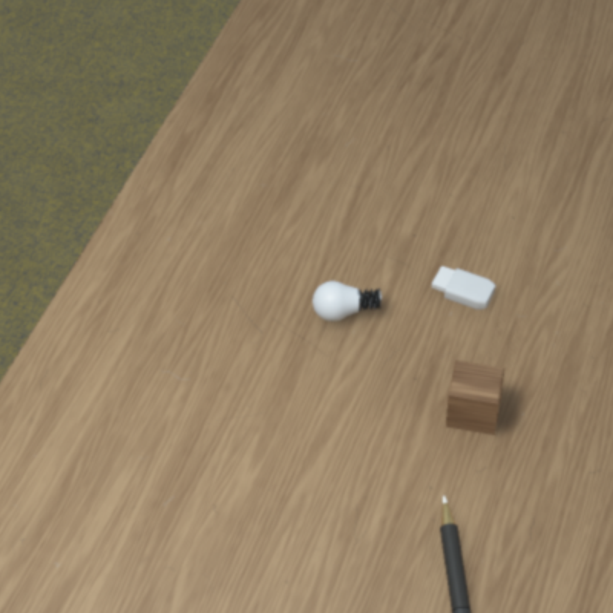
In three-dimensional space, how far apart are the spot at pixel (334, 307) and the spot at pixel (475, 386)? 129 millimeters
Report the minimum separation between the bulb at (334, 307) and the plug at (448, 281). 41 millimeters
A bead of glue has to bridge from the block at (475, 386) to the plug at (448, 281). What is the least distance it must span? 77 millimeters
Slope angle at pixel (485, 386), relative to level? 0°
